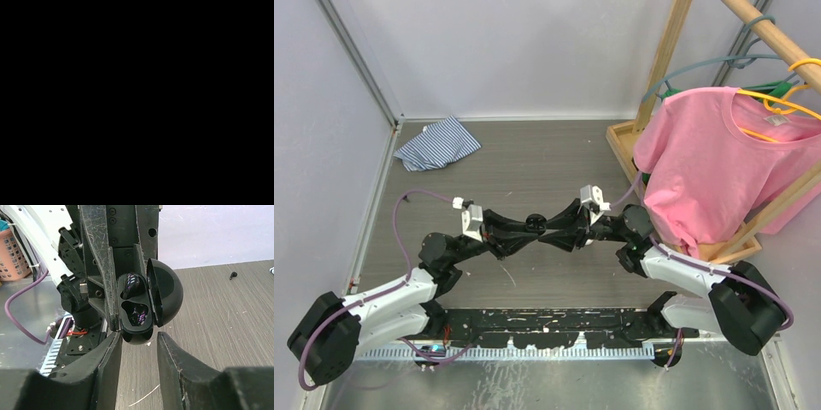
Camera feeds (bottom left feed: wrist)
distance camera the laundry basket at <3, 254>
Report lengths in cm. A rough figure will do. Just the number.
70
How much distance separates the camera from the spot at <102, 360>? Report lengths in cm. A rough figure will do. Just the number.
9
Depth estimate for the spot at <222, 326>, please. Report lengths in cm. A rough figure will do. Just the number.
47
Depth-wise, the spot at <137, 353> or the spot at <145, 338>: which comes first?
spot at <145, 338>
Which one is farther, camera-wise: the glossy black charging case at <137, 314> or the spot at <209, 281>?
spot at <209, 281>
In this image, is the spot at <202, 238> over 38cm away from the camera?
Yes
